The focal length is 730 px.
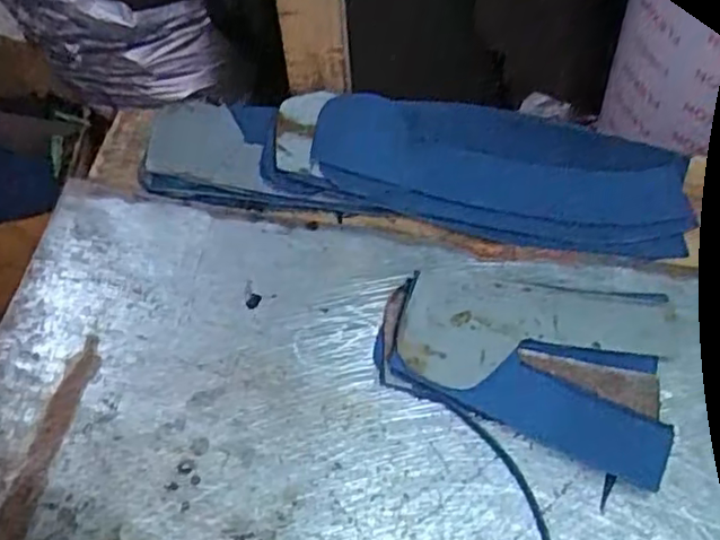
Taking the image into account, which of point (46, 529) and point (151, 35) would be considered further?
point (151, 35)

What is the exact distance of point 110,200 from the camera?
44.3cm

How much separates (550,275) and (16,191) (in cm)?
129.3

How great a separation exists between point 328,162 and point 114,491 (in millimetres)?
207

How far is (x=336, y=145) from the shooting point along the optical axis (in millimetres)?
420

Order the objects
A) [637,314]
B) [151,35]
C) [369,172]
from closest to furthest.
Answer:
[637,314] < [369,172] < [151,35]

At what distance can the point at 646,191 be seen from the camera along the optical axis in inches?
16.61

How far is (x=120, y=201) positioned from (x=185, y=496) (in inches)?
7.40

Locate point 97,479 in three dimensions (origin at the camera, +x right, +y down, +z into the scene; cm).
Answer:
(-12.8, 10.2, 35.7)

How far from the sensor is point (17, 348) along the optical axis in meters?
0.398

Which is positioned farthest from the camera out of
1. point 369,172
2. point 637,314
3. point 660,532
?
point 369,172

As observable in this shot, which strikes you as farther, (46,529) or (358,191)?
(358,191)

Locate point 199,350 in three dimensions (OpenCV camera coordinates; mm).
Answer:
(-86, 43, 393)

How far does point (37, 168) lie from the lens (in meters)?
1.390

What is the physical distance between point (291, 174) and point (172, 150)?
0.283ft

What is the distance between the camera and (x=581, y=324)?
375mm

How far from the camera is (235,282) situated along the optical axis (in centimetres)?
41.1

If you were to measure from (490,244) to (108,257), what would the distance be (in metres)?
0.219

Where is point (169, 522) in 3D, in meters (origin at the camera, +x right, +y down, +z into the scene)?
(-0.089, 0.119, 0.344)

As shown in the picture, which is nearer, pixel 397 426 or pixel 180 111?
pixel 397 426

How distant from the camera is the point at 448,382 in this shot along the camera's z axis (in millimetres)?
358

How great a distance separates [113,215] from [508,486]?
273 millimetres

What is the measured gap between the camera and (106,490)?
354 millimetres
